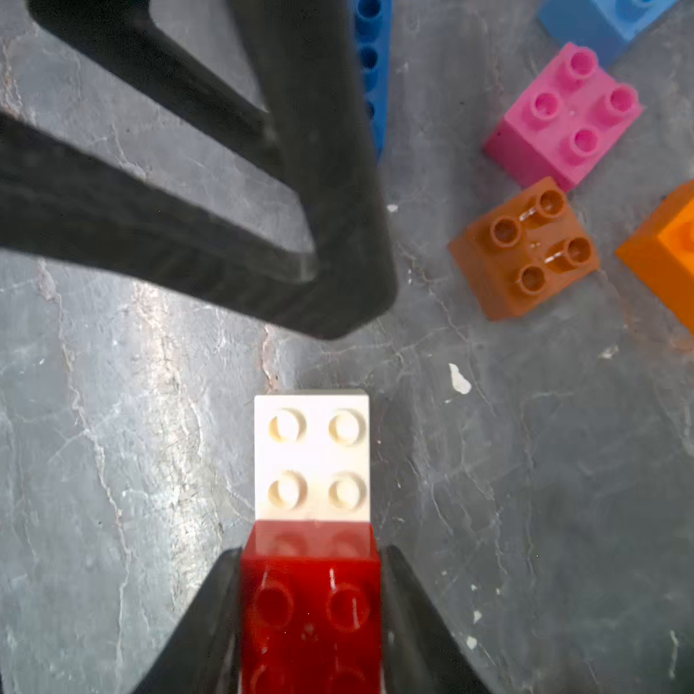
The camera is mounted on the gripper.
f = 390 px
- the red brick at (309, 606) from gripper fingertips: 0.010 meters.
